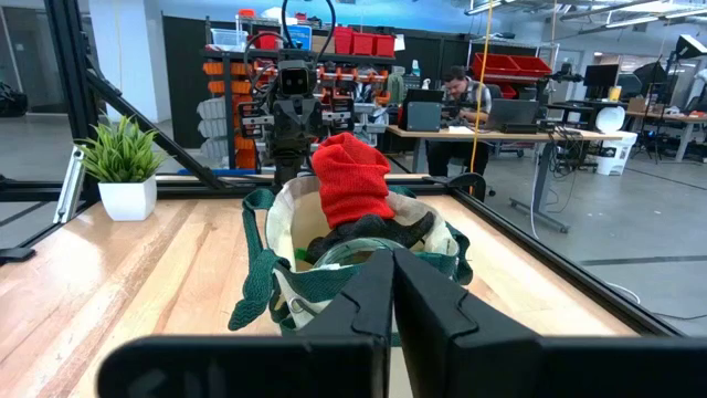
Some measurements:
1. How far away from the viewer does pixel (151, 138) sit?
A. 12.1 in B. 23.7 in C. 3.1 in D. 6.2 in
B
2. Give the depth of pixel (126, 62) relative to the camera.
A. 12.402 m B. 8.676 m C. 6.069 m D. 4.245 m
D
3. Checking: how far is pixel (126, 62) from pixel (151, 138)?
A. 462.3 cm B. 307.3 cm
A
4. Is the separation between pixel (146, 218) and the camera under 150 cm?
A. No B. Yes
B
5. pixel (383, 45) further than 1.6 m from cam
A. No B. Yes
B
